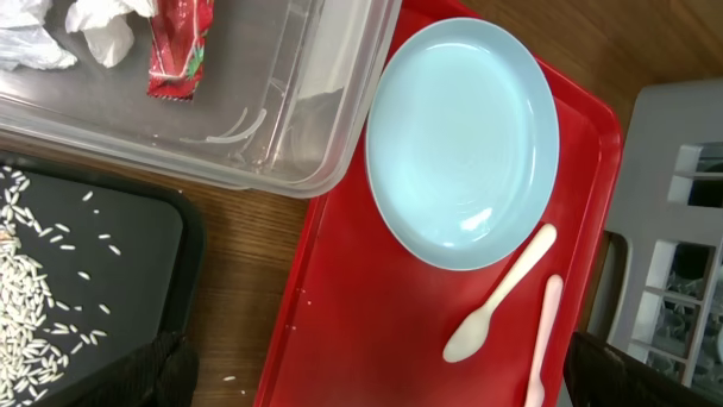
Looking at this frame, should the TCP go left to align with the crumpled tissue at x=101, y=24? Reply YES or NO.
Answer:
YES
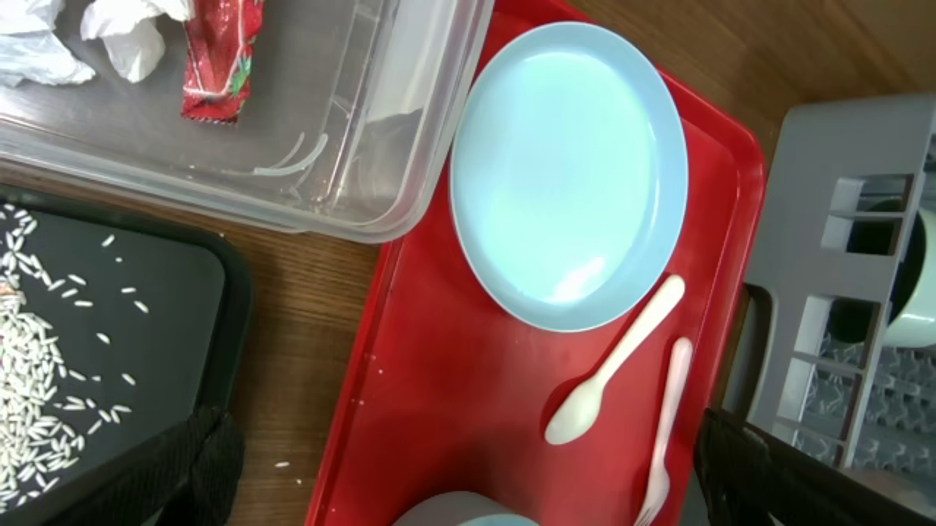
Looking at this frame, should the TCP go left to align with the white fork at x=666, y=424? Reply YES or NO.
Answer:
NO
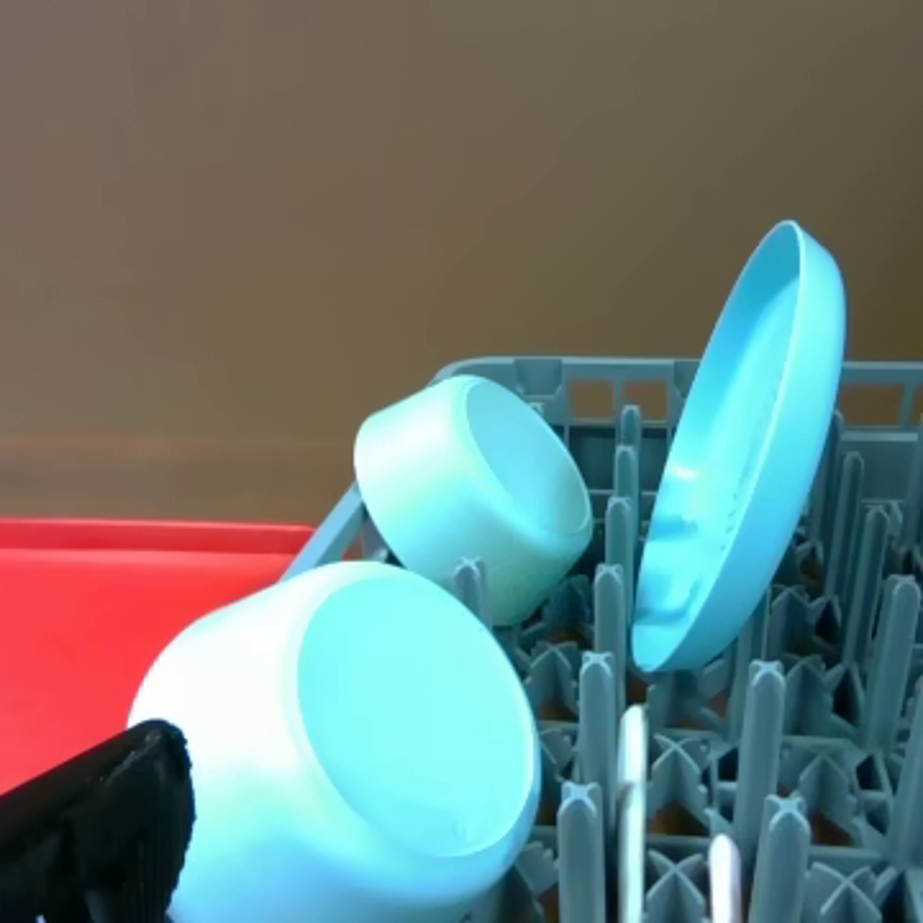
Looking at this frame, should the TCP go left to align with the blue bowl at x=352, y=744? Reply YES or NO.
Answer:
YES
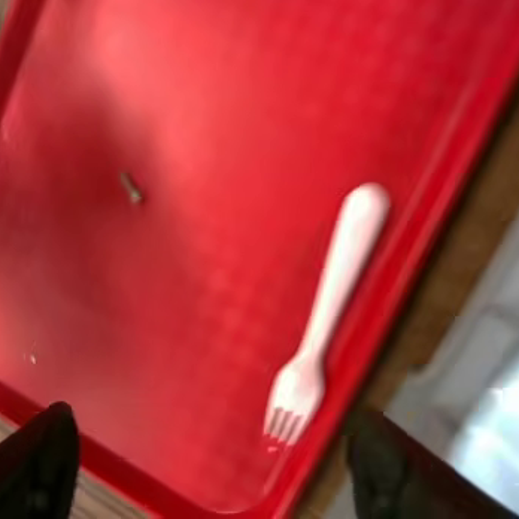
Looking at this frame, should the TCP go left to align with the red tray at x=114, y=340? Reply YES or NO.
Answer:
YES
